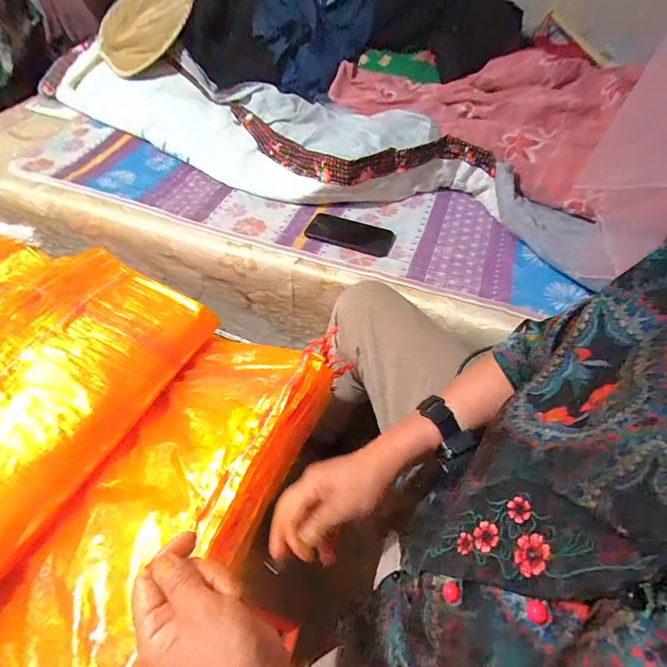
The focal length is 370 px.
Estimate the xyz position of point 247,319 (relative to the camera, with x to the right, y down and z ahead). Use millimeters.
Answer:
(-190, -32, 828)

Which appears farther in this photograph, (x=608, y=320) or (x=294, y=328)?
(x=294, y=328)

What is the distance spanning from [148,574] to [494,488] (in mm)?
237

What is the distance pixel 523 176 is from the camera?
66.8 cm

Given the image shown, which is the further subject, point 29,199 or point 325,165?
point 29,199

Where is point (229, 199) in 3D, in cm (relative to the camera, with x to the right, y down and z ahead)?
(-21.8, -28.2, 78.4)

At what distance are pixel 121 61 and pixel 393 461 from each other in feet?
3.492

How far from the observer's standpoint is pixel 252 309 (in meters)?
0.793

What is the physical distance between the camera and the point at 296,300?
0.728m

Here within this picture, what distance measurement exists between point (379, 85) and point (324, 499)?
0.853 meters

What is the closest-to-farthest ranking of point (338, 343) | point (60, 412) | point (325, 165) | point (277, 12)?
point (60, 412), point (338, 343), point (325, 165), point (277, 12)

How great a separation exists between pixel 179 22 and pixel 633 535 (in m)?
1.130

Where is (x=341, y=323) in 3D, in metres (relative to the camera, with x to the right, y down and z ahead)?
(0.013, -0.016, 0.578)

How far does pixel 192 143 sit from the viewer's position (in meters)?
0.835

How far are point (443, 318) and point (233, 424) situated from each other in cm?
37.3

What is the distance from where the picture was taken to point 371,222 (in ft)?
2.390

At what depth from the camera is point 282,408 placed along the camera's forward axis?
466 millimetres

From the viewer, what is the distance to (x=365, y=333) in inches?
21.60

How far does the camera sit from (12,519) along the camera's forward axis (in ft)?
1.405

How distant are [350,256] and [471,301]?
224mm

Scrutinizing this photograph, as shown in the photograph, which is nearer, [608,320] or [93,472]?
[608,320]

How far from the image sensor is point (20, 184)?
798mm

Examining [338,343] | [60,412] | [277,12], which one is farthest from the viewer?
[277,12]
